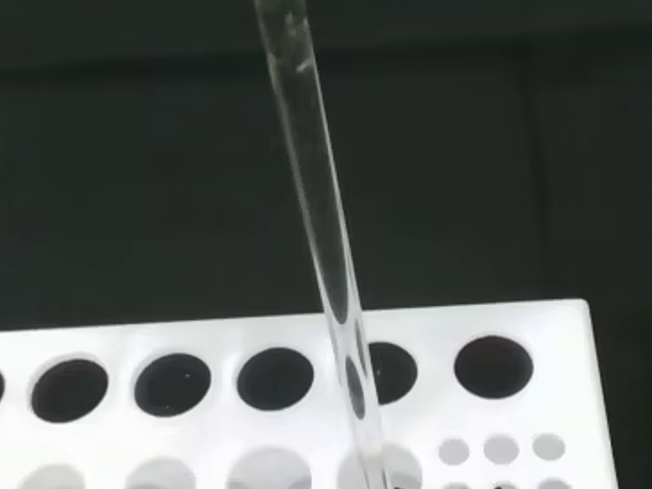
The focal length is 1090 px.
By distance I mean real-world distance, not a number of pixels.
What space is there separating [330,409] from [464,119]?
22.1 centimetres

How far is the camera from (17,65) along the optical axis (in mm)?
529

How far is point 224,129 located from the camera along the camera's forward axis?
0.49m

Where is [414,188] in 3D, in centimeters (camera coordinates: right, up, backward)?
(3.7, 2.3, -45.6)

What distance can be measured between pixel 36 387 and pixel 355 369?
109 mm

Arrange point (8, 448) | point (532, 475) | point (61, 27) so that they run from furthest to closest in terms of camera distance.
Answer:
point (61, 27) → point (8, 448) → point (532, 475)

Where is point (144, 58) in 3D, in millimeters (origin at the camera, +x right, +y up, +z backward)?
(-85, 87, -524)

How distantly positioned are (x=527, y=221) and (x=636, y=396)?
9.0 cm

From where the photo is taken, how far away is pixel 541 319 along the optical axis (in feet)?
0.99

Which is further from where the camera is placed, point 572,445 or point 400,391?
point 400,391

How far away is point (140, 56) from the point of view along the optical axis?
0.53m

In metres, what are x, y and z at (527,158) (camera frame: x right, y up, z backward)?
(0.085, 0.036, -0.460)

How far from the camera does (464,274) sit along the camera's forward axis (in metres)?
0.42

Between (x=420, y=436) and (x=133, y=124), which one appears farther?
(x=133, y=124)

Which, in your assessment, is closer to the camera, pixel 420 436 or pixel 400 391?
pixel 420 436

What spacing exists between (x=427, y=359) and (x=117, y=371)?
0.09m

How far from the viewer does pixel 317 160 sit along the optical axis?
0.20 m

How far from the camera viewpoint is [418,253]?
435mm

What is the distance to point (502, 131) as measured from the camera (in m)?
0.47

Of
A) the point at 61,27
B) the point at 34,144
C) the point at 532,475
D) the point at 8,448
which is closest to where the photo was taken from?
the point at 532,475

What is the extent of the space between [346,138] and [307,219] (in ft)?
0.87

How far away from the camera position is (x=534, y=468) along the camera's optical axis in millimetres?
274

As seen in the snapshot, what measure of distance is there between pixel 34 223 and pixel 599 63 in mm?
255
